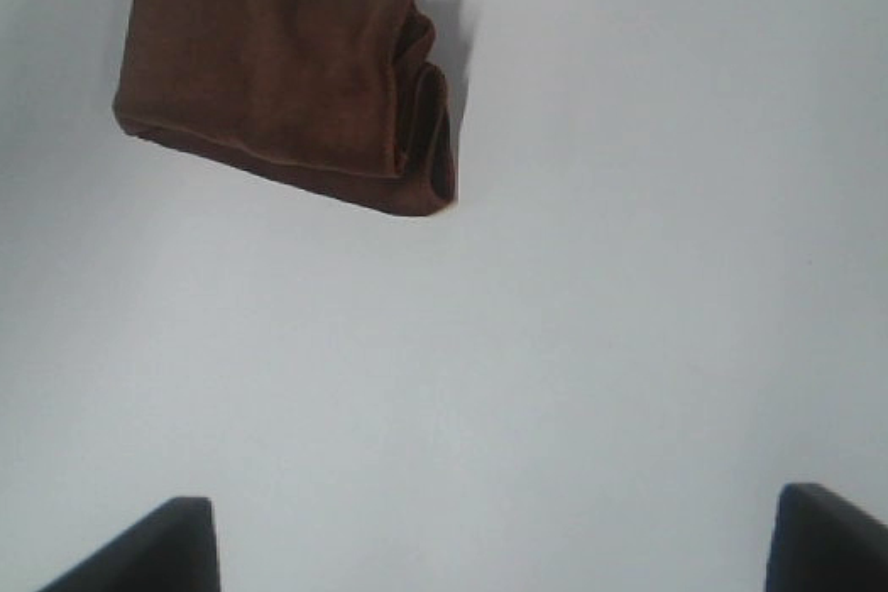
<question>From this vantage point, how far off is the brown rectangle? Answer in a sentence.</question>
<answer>The range from the camera to the brown rectangle is 15.9 inches.</answer>
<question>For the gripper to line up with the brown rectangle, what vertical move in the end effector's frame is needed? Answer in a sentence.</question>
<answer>Viewed through the wrist-mounted camera, the brown rectangle is displaced vertically from the gripper's boresight by 1.5 inches up.</answer>
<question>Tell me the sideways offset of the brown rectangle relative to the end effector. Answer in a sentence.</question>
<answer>The side-to-side move that centers the gripper on the brown rectangle is 3.5 inches left.</answer>
